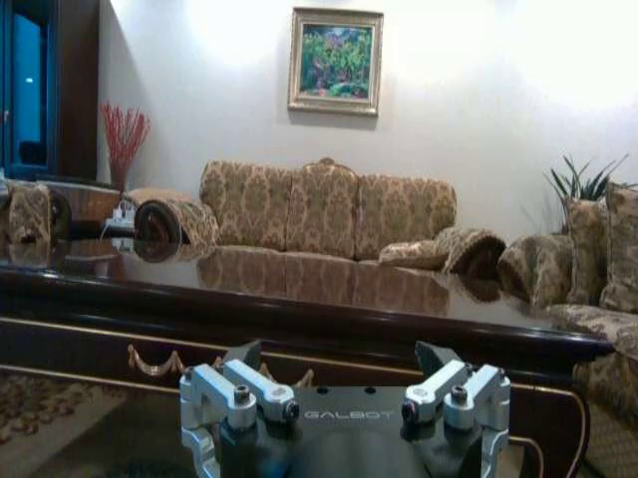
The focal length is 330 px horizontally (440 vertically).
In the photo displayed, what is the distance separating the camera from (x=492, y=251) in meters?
1.892

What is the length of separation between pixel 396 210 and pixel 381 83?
0.934 meters

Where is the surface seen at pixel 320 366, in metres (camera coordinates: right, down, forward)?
(-0.004, 0.228, 0.788)

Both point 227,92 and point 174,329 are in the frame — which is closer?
point 174,329

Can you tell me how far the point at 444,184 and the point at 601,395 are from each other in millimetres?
1611

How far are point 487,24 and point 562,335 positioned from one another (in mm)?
2763

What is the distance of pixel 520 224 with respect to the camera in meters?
2.830

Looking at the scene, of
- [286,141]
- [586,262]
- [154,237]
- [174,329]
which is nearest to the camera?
[174,329]

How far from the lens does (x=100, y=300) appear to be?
805 mm

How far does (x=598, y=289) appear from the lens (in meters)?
1.436

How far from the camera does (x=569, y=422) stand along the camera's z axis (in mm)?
756

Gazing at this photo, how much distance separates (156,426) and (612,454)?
1.690m

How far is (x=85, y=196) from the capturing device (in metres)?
2.216

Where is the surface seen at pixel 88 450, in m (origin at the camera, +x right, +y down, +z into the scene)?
(-0.817, 0.547, 1.119)

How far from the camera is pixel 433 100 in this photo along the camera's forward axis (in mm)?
2849

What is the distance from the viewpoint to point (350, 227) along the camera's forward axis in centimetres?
259.3

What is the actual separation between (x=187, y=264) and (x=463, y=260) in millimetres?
1527

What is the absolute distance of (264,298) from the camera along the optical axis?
2.524 ft

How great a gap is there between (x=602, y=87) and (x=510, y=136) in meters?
0.812

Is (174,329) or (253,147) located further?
(253,147)

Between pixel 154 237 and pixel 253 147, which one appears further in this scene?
pixel 253 147

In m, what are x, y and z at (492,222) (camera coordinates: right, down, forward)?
(1.502, -0.132, 2.832)

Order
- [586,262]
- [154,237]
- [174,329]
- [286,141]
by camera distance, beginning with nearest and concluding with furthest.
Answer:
[174,329] < [586,262] < [154,237] < [286,141]
